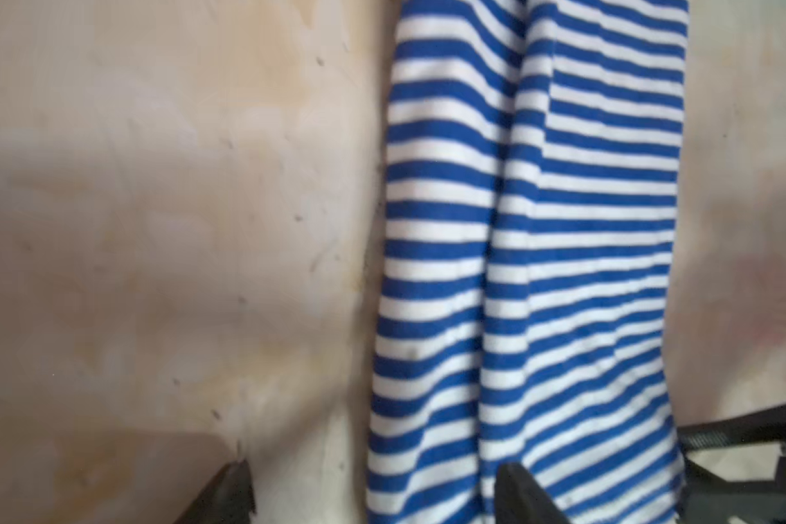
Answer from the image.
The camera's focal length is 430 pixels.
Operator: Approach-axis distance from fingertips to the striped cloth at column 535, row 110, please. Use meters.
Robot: ~0.060 m
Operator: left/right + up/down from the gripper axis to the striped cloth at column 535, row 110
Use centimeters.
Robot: 4.7 cm right, 6.4 cm up
